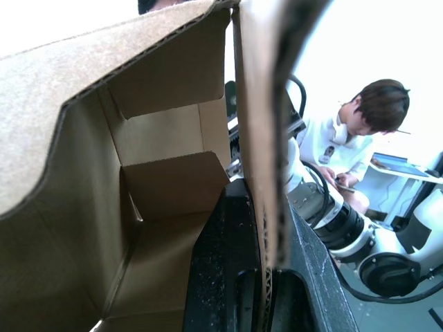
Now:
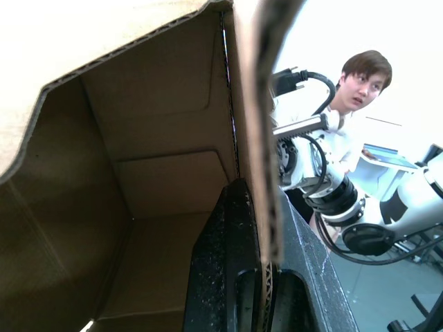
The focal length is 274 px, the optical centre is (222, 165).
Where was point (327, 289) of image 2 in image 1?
on the gripper
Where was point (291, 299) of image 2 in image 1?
on the gripper
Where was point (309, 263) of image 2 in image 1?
on the gripper
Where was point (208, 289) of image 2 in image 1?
on the gripper
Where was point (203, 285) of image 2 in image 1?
on the gripper
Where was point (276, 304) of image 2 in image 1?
on the gripper
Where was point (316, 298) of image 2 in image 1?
on the gripper
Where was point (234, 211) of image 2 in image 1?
on the gripper
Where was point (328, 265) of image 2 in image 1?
on the gripper
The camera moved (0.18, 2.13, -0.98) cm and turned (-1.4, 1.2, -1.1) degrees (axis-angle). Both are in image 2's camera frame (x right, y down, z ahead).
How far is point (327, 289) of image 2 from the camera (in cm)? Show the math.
Same point in image 1: it moves with the camera, so can't triangulate
Depth ≈ 5.9 cm
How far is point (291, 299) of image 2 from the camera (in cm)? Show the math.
Same point in image 1: it moves with the camera, so can't triangulate
Depth ≈ 6.0 cm
